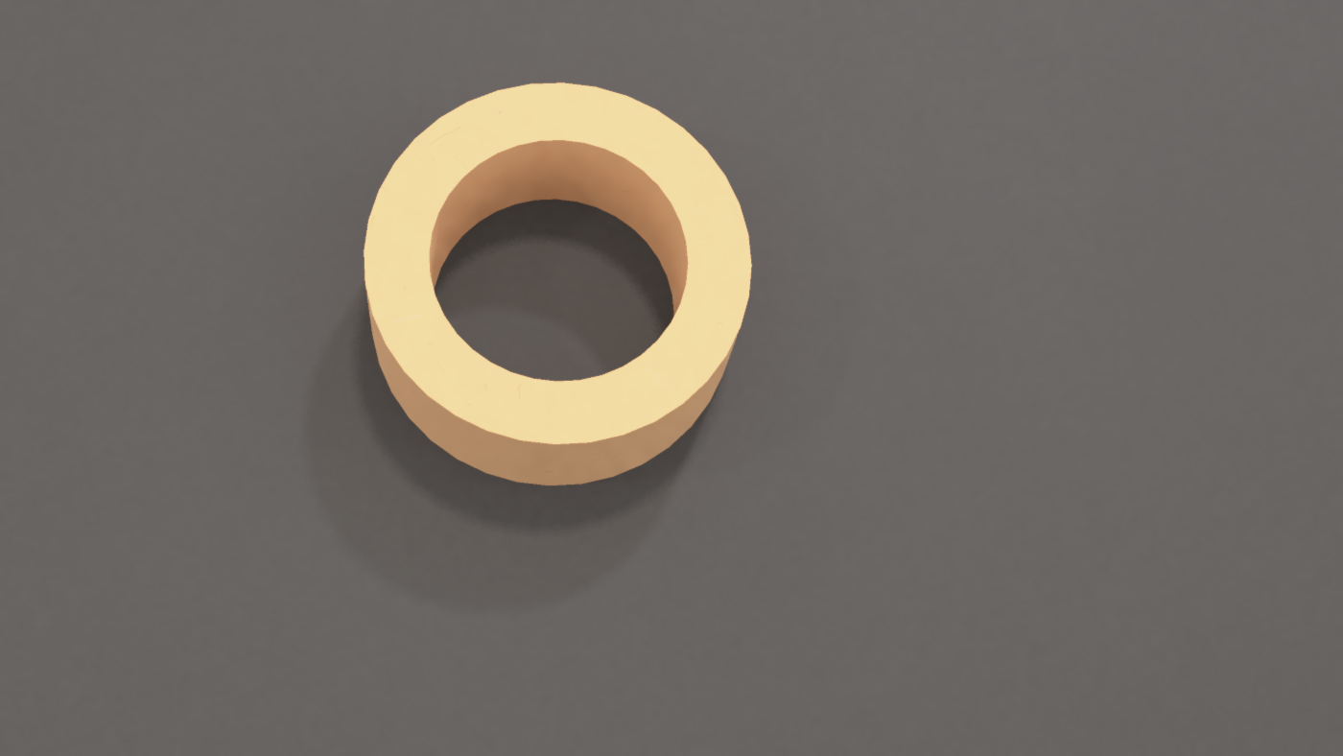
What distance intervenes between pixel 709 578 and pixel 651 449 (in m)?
0.018

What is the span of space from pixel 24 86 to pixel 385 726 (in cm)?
9.9

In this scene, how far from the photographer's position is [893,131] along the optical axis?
11.28 inches

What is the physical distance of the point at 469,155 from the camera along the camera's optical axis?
0.259 metres

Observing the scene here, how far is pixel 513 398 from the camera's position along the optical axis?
0.250 m

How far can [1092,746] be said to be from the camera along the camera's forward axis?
26.2cm

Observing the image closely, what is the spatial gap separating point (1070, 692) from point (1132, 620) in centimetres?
1.3

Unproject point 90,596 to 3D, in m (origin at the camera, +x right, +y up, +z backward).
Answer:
(-0.072, -0.027, -0.257)

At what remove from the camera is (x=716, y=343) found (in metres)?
0.254

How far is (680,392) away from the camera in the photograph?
252 millimetres

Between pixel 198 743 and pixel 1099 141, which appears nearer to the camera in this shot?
pixel 198 743

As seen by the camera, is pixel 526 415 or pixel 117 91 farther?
pixel 117 91

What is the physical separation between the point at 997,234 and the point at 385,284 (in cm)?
8.5

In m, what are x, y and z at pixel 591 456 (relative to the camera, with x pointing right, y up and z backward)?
(-0.010, -0.010, -0.255)

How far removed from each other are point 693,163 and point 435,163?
32 mm

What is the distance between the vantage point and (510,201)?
277 mm

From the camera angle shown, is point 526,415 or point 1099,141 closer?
point 526,415

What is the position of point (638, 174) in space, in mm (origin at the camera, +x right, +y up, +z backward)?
(-4, 26, -262)

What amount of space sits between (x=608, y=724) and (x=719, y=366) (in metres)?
0.047

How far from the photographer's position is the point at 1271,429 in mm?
278

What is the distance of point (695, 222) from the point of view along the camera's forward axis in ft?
0.849
